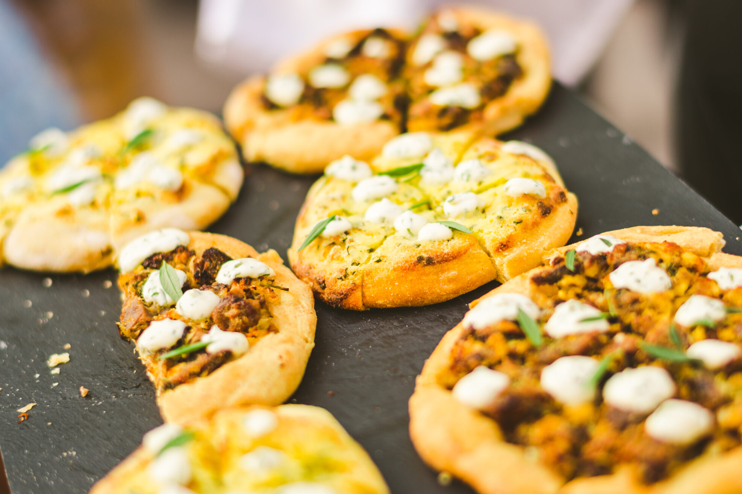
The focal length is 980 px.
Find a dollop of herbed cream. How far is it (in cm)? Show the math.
Position in the image: (639, 389)
Opposite edges: (603, 394), (673, 383)
Apparent size = √((673 − 603)² + (394 − 383)²) = 71 px
Actual size ≈ 1.8 cm
Distance = focal length × actual size / apparent size = 980 × 1.8 / 71 = 24.8 cm
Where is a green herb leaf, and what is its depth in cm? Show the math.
Position in the image: (665, 353)
Opposite edges: (637, 343), (697, 362)
Apparent size = √((697 − 637)² + (362 − 343)²) = 63 px
Actual size ≈ 1.6 cm
Distance = focal length × actual size / apparent size = 980 × 1.6 / 63 = 24.9 cm
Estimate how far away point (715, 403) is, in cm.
25.1
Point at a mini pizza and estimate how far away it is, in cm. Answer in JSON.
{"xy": [641, 381], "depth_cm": 25.3}
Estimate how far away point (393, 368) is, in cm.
29.3
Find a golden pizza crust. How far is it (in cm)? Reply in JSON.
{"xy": [618, 489], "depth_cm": 23.7}
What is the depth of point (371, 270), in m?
0.31
